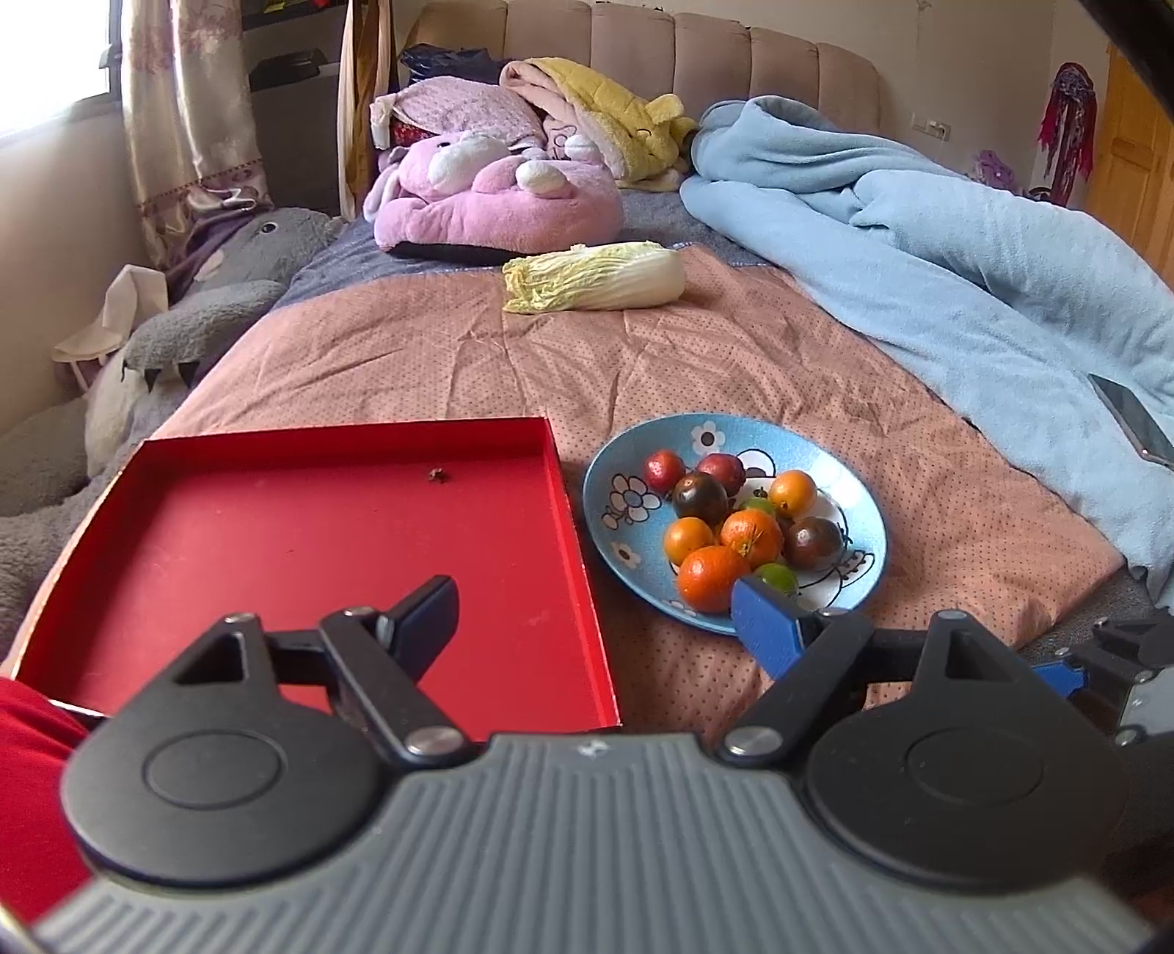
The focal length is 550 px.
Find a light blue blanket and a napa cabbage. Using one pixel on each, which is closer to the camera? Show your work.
Light blue blanket: pixel (954, 279), depth ≈ 51.3 cm
Napa cabbage: pixel (595, 277), depth ≈ 59.0 cm
Compare the depths: 51.3 < 59.0
Answer: light blue blanket
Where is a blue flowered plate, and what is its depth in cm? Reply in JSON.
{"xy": [632, 470], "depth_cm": 38.8}
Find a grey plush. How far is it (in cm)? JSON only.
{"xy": [184, 323], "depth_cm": 73.0}
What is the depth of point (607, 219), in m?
0.71
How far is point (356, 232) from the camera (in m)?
0.92
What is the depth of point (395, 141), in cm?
115.5
